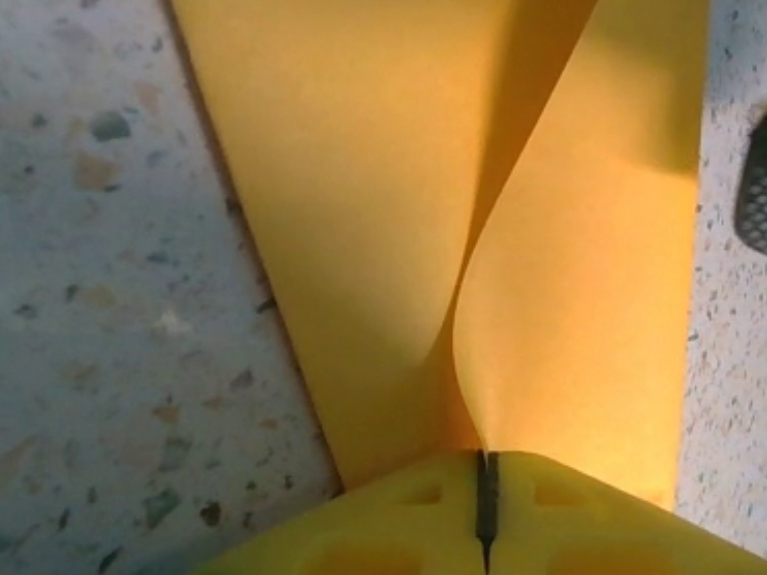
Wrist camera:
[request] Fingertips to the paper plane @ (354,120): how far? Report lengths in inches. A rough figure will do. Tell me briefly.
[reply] The gap between the jaw tips and the paper plane @ (354,120) is about 2 in.
